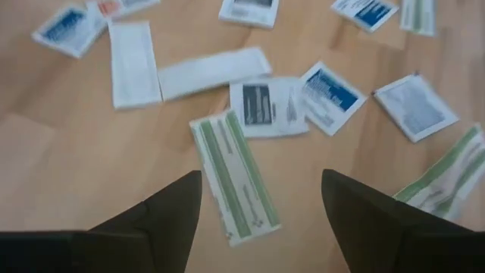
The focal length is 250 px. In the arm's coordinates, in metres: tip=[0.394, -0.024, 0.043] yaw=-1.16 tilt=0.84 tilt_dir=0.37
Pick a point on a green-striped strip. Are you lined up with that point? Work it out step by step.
Green-striped strip: at (236, 186)
Where the gripper would land if it went straight down: (253, 204)
Offset right in the picture ≈ -0.011 m
Offset up in the picture ≈ 0.012 m
Picture right, in the arm's axes = (cos(yaw), sin(yaw)) = (cos(-1.16), sin(-1.16)) = (0.399, -0.917)
Picture up, in the arm's axes = (-sin(yaw), cos(yaw)) = (0.917, 0.399)
Move = offset right * picture right + offset up * picture up = -0.011 * (0.399, -0.917) + 0.012 * (0.917, 0.399) = (0.007, 0.015) m
Goal = tip + move = (0.394, -0.024) + (0.007, 0.015) = (0.401, -0.009) m
Length of the move = sqrt(0.007^2 + 0.015^2) = 0.017 m
Lined up (within 0.02 m)? 0.017 < 0.02, so yes
